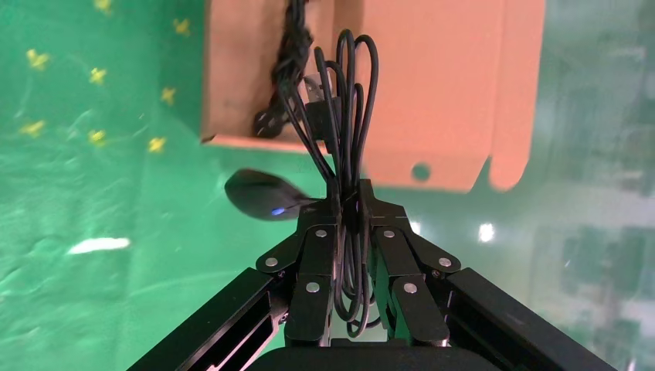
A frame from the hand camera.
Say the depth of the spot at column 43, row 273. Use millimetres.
The spot at column 43, row 273 has a depth from the camera of 299 millimetres.

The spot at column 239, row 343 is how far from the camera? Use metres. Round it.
The spot at column 239, row 343 lies at roughly 0.08 metres from the camera.

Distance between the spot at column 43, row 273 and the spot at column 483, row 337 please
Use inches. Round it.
The distance separating the spot at column 43, row 273 and the spot at column 483, row 337 is roughly 14 inches.

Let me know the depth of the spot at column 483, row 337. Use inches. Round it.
The spot at column 483, row 337 appears at a camera distance of 3 inches.

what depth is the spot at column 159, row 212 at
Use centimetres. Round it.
The camera sees the spot at column 159, row 212 at a depth of 35 centimetres.

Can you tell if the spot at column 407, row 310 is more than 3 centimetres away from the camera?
yes

